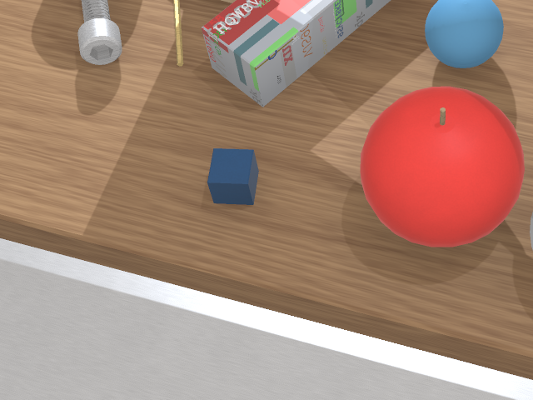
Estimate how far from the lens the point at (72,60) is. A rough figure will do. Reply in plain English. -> 623 mm, roughly.
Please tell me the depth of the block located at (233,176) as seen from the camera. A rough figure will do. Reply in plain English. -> The camera is 537 mm from the block located at (233,176).
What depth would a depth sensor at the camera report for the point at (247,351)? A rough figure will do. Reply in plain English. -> Estimated at 1186 mm.
